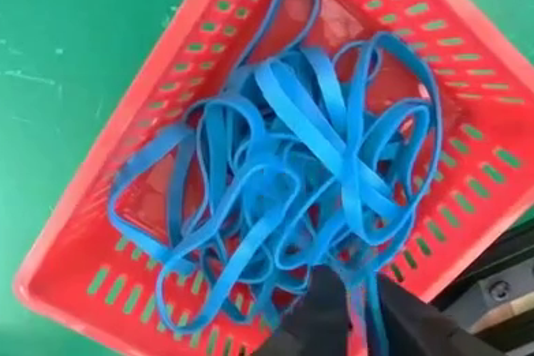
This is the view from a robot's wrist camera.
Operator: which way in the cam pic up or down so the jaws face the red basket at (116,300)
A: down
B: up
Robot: A
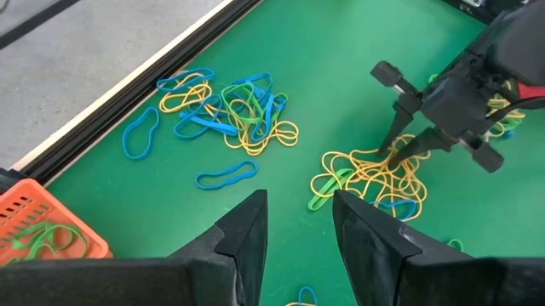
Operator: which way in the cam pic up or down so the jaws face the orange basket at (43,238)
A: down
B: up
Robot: A
